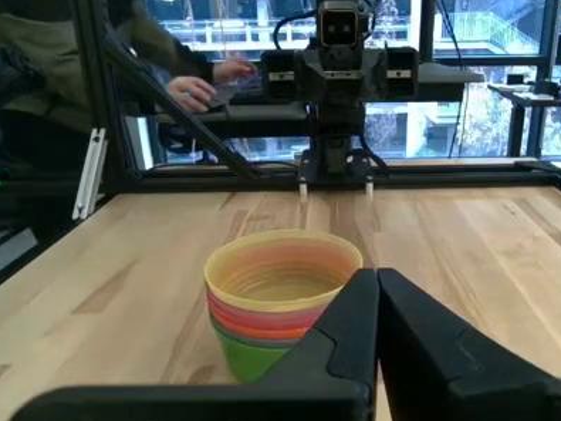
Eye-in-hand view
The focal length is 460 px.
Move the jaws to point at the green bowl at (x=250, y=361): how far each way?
left by 7.0 centimeters and down by 15.3 centimeters

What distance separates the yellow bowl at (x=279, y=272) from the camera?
37.9 centimeters

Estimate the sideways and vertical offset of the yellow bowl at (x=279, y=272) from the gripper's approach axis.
left by 5.9 centimeters and down by 12.7 centimeters

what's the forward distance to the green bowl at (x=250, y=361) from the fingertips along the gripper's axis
16.1 centimeters

